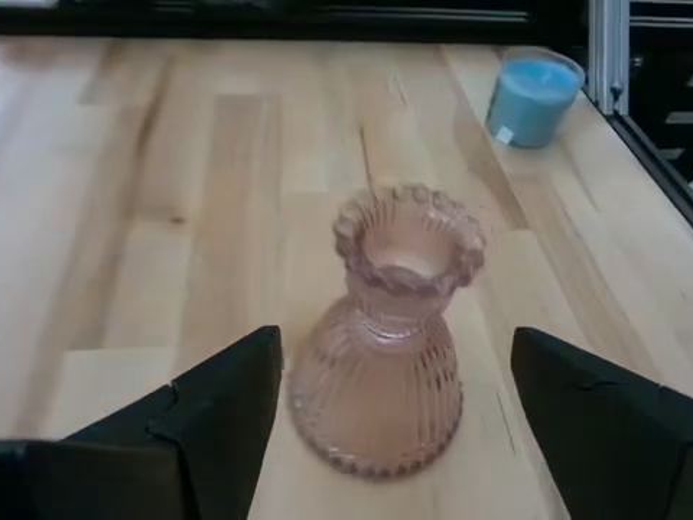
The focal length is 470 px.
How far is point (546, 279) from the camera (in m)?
0.23
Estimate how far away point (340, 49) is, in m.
0.37
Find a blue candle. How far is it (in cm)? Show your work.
Pixel: (540, 80)
Edge pixels: (498, 80), (563, 115)
Size in the image = sqrt((563 - 498)^2 + (115 - 80)^2) = 74 px
Actual size ≈ 4.5 cm
Distance from the camera = focal length * actual size / size in the image = 470 * 4.5 / 74 = 28.6 cm
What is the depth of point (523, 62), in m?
0.30
